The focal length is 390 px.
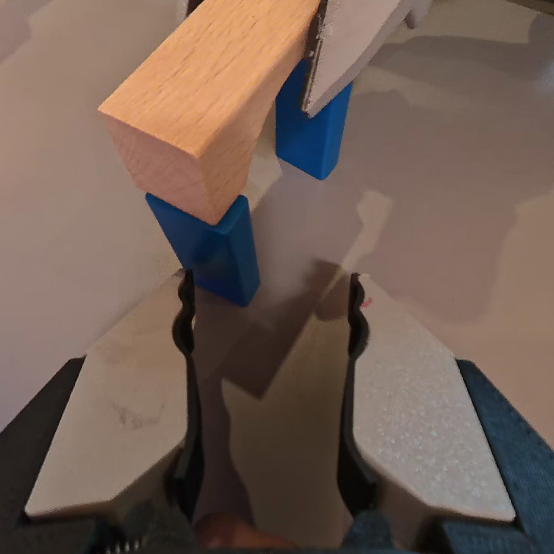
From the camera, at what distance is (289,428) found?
0.485ft

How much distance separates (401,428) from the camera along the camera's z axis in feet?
0.240

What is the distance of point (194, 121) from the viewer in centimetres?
9.3

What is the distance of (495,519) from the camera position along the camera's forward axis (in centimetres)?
5.8

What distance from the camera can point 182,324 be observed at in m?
0.104

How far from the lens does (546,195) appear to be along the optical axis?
193mm

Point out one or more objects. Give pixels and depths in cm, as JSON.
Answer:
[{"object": "plain wooden arch block", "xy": [236, 44], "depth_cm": 10.4}]

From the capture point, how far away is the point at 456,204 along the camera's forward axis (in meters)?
0.192

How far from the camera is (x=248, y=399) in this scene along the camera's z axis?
0.501 ft
